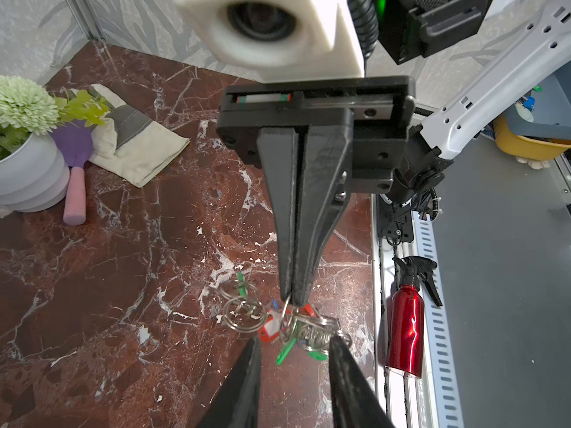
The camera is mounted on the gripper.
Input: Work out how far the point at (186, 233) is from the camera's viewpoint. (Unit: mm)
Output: 414
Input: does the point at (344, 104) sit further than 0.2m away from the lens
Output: no
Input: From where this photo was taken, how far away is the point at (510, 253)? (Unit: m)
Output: 0.477
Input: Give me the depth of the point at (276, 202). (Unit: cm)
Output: 11.6
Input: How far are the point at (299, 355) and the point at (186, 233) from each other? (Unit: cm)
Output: 25.6
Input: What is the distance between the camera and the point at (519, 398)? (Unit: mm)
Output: 358
